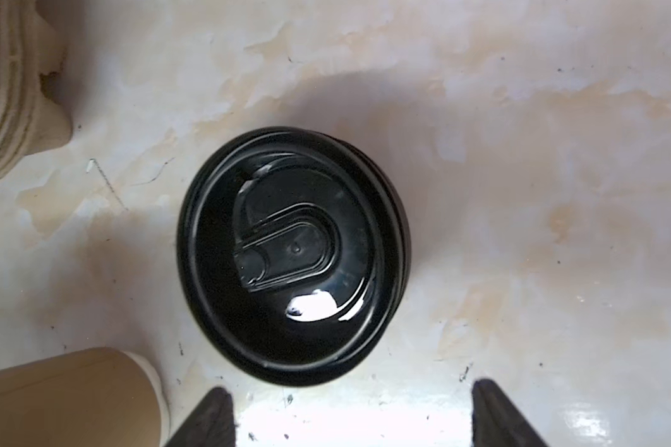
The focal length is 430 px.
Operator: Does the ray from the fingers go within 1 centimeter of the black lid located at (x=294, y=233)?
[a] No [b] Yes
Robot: a
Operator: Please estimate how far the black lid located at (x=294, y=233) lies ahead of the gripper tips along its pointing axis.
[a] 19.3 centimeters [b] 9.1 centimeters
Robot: b
